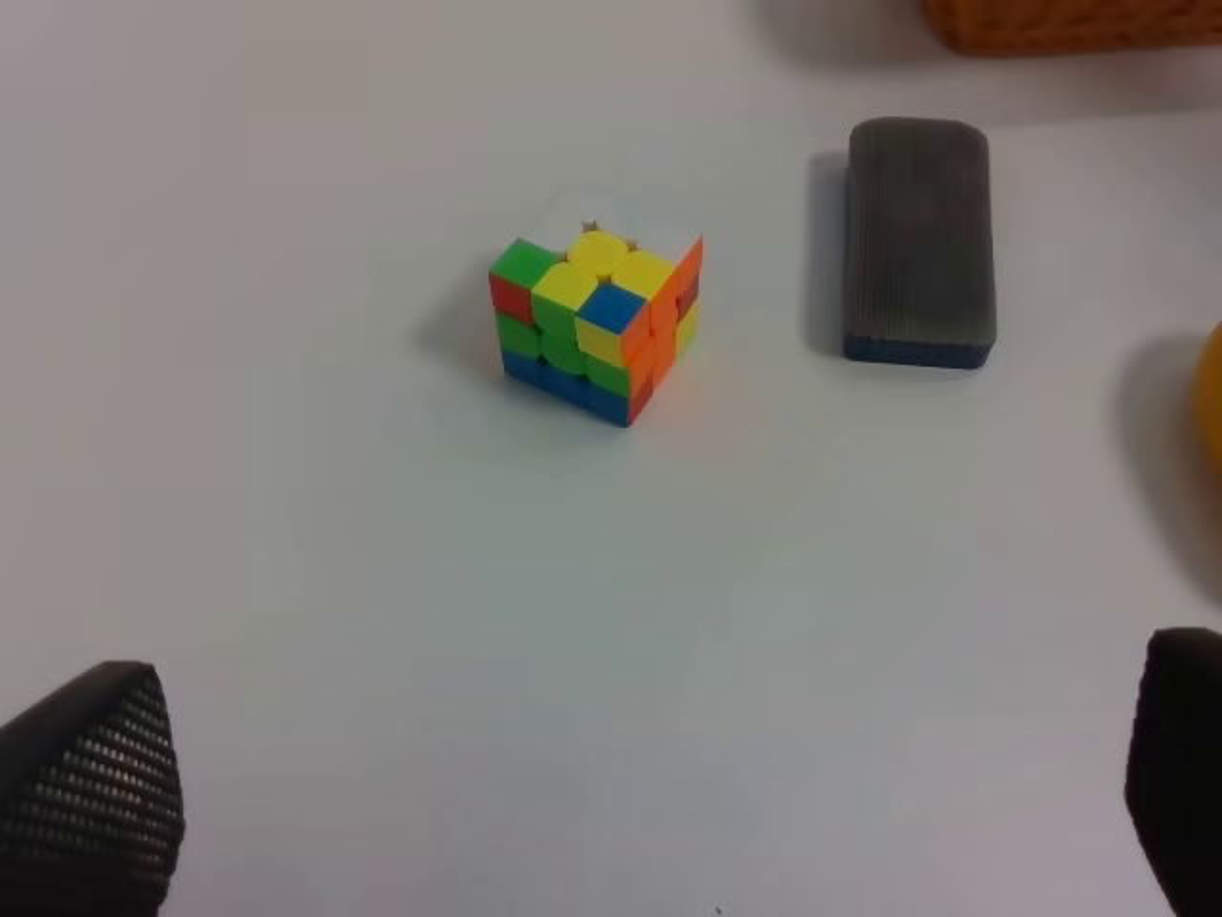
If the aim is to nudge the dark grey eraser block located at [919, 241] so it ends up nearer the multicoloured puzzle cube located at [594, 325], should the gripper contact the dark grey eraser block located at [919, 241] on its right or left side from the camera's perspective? Right.
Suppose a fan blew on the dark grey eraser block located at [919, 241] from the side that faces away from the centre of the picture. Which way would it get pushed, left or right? Left.
